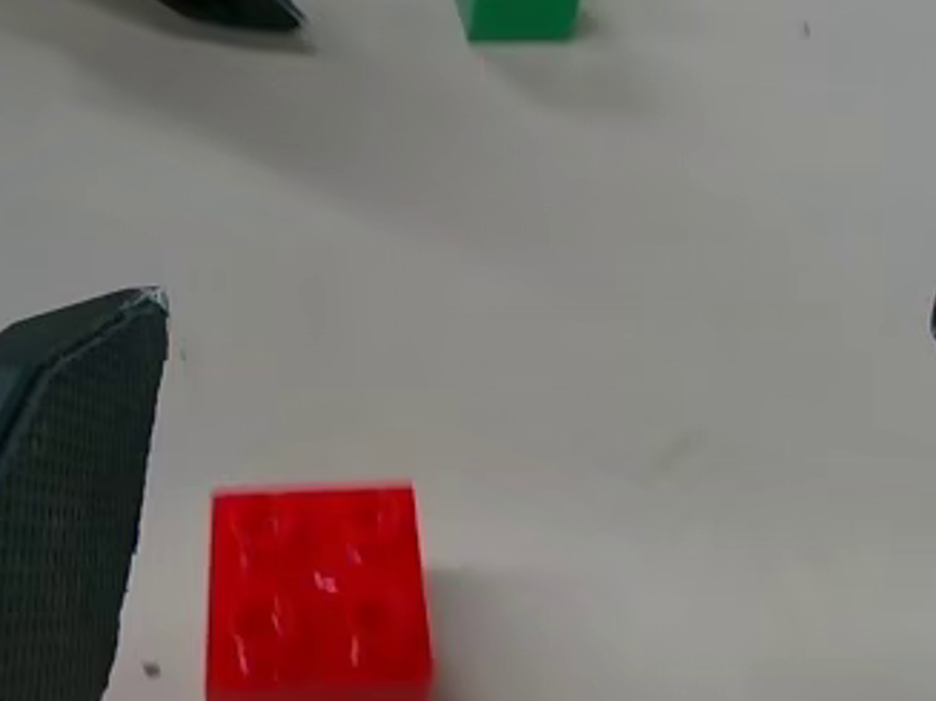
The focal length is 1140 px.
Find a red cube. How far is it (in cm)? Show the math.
Location: (319, 628)
Edges: (207, 640), (430, 632)
Span in the image = sqrt((430 - 207)^2 + (640 - 632)^2) = 223 px
Actual span: about 3.1 cm
Depth = focal length * actual span / span in the image = 1140 * 3.1 / 223 = 15.8 cm
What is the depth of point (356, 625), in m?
0.157
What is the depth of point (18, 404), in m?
0.072
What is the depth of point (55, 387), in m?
0.076
